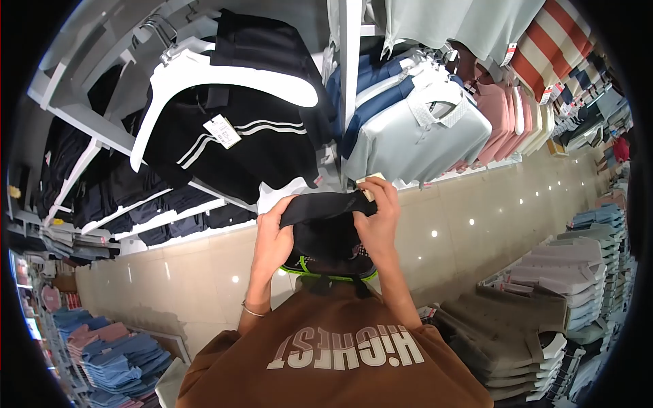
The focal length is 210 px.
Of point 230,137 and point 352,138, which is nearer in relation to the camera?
point 230,137

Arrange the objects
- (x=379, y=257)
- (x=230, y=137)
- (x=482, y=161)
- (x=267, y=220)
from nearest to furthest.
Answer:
(x=267, y=220), (x=379, y=257), (x=230, y=137), (x=482, y=161)

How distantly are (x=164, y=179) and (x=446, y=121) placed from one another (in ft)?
2.836

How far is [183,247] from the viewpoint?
56.03 inches

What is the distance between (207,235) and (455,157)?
1601mm

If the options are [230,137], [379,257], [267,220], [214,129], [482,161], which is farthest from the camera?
[482,161]

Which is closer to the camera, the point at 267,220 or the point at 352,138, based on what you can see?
the point at 267,220

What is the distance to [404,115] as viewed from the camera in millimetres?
470

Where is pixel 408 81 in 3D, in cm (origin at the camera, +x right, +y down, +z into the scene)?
(22.1, -32.9, 43.1)

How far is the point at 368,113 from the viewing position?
497 millimetres

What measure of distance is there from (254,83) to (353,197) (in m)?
0.256

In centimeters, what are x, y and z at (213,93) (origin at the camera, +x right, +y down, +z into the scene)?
(-20.5, -21.7, 30.6)

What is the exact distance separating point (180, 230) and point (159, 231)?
0.277 metres

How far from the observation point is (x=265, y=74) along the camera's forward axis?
0.928ft

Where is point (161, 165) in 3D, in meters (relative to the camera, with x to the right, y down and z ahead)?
(-0.458, -0.124, 0.447)

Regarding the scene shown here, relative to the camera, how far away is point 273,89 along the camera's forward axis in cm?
29.3

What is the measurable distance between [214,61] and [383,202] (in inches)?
14.69

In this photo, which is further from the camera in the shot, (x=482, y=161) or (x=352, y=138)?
(x=482, y=161)

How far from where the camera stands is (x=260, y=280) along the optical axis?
0.303 meters

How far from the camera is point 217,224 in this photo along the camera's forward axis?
4.438ft

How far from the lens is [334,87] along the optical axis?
0.558m

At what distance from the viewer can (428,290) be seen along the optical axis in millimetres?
1326

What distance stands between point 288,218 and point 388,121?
360mm
